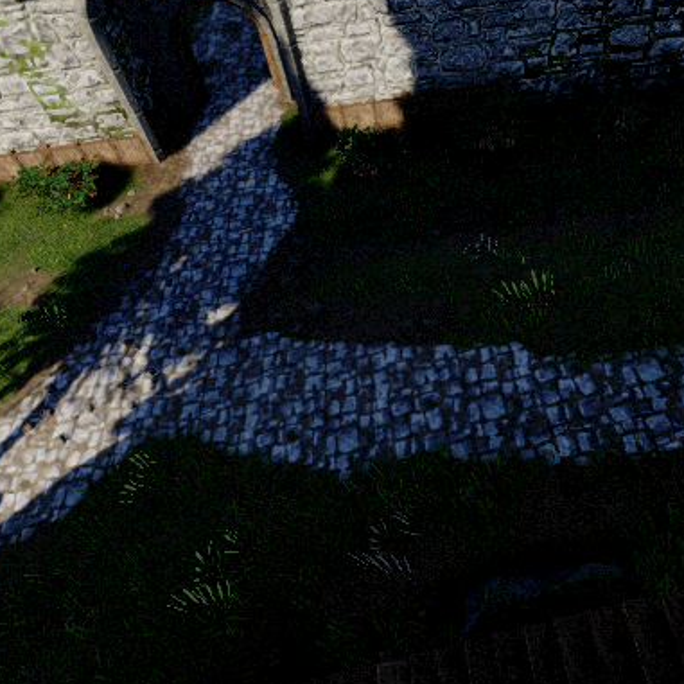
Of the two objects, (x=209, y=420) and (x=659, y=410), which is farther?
(x=209, y=420)

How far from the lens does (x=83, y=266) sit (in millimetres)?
16472

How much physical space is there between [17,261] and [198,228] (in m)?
5.08

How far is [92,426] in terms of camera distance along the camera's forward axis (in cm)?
1333

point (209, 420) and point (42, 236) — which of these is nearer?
point (209, 420)

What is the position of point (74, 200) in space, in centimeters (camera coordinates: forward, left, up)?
(1719, 752, 413)

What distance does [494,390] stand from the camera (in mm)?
10615

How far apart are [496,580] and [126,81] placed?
16032 millimetres

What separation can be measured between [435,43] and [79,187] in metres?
11.2

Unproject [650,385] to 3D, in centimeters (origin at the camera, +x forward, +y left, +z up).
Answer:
(945, -536, -74)

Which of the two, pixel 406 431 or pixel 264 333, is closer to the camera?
pixel 406 431

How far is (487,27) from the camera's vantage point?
15320mm

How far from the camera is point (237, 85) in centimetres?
2090

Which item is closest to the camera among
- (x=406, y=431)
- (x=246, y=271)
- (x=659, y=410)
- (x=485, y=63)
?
(x=659, y=410)

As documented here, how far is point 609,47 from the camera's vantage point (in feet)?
51.6

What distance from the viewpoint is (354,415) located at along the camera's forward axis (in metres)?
11.5

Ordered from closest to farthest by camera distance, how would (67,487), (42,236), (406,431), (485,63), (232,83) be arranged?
1. (406,431)
2. (67,487)
3. (485,63)
4. (42,236)
5. (232,83)

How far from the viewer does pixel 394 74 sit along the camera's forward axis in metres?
16.5

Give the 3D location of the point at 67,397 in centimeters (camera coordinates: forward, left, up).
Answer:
(1392, 605, -117)

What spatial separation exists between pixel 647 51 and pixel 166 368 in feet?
53.6

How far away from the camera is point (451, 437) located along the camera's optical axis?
34.2 ft

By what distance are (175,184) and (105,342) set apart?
5876 millimetres

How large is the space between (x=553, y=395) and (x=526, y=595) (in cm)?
361
